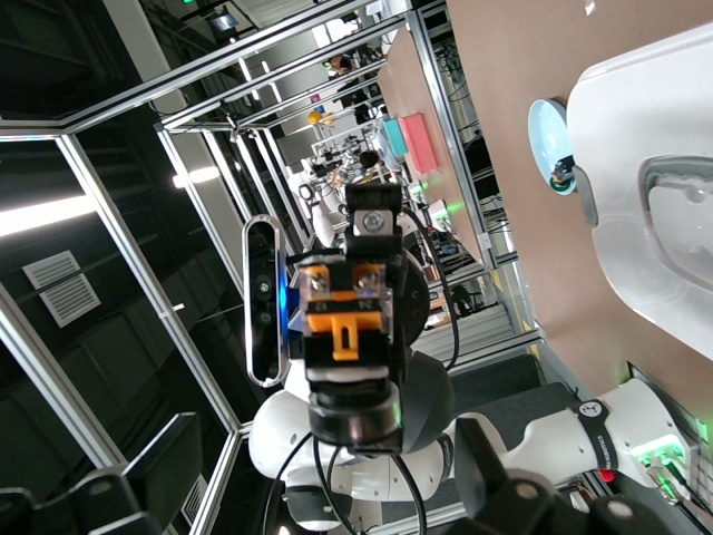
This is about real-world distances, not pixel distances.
point [286, 409]–point [553, 193] distance - 73.2 cm
point [115, 215]–point [485, 37] distance - 111.6 cm
point [270, 226]–point [274, 226] distance - 0.4 cm
point [553, 193]/point [427, 114] farther from lens - point [427, 114]
point [270, 226] distance from lens - 27.8 cm
point [286, 409] distance from lens - 55.0 cm
